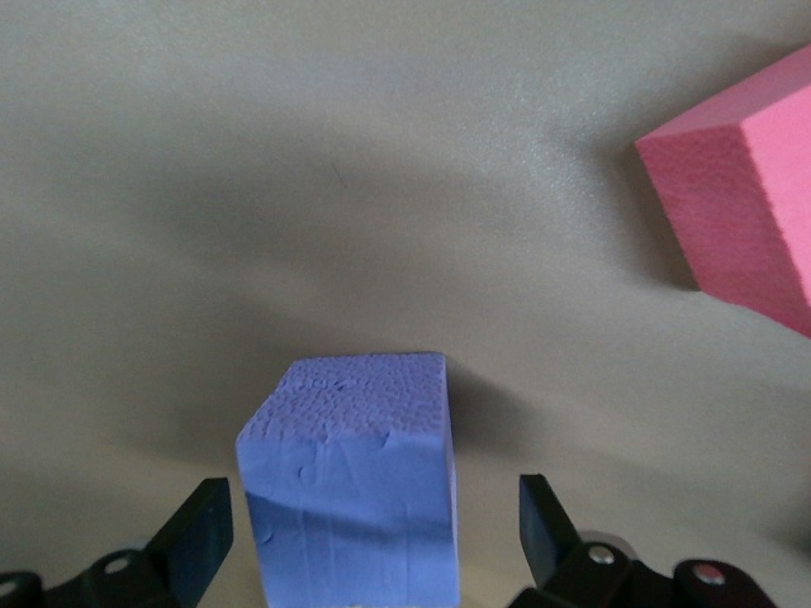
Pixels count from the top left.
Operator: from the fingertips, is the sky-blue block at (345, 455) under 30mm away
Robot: no
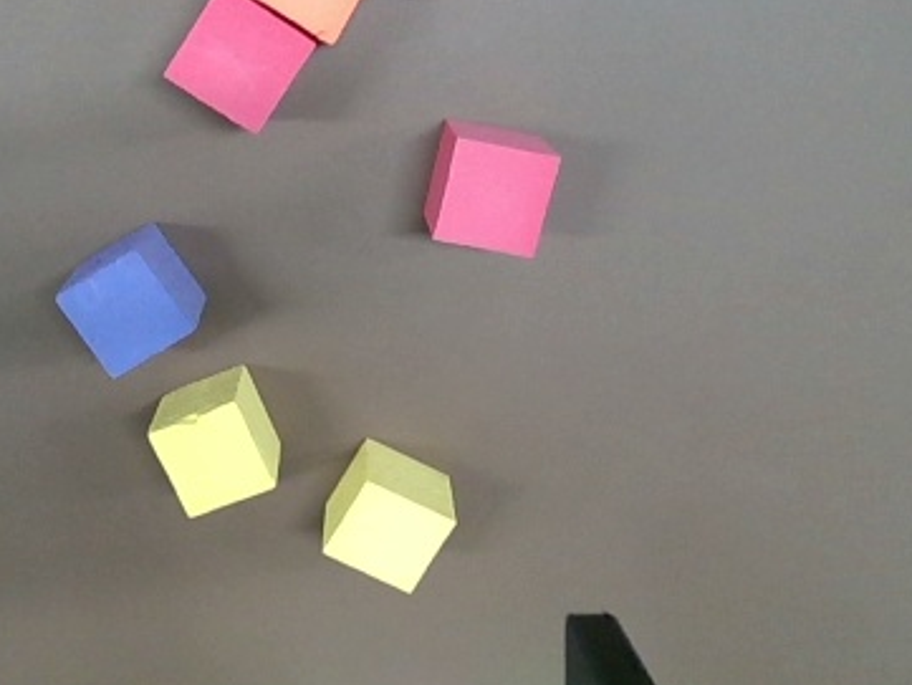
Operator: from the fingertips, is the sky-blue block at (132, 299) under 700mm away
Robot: yes
